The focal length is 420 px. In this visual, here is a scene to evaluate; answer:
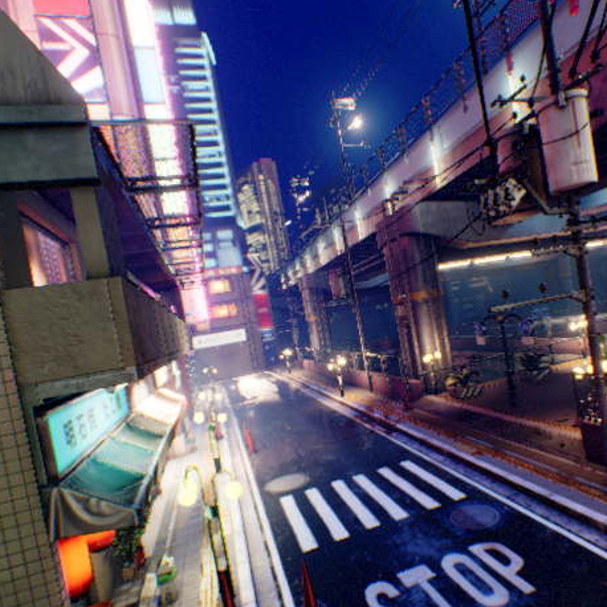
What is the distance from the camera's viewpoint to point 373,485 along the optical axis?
1123cm

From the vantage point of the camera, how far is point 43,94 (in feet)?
16.9

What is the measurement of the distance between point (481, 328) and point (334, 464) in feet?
25.5

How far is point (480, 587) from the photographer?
632 cm

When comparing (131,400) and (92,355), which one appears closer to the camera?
(92,355)

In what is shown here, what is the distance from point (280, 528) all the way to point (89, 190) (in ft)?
27.3

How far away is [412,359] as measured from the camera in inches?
853

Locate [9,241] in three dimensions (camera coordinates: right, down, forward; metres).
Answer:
(-3.66, -0.74, 5.85)

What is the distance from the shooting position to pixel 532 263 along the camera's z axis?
47.3 m

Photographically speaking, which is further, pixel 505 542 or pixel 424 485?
pixel 424 485

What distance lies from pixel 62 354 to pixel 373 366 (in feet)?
149

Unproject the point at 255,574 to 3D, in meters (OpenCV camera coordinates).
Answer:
(-0.93, 5.37, 8.13)

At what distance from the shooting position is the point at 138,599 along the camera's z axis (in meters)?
7.87

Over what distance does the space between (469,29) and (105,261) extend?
444 centimetres

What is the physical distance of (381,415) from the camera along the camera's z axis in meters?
18.0

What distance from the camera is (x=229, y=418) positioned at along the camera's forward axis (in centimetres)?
2509

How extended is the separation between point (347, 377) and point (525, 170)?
69.2ft

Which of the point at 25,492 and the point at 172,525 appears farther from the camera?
the point at 172,525

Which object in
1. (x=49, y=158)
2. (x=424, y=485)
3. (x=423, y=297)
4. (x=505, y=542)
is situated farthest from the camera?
(x=423, y=297)

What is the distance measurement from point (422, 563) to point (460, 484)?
3425mm

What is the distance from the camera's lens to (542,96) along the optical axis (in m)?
12.4

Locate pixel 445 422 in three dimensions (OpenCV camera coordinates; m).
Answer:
(5.36, 4.46, 15.10)

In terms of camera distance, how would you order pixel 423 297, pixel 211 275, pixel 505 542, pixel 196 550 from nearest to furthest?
pixel 505 542 < pixel 196 550 < pixel 423 297 < pixel 211 275
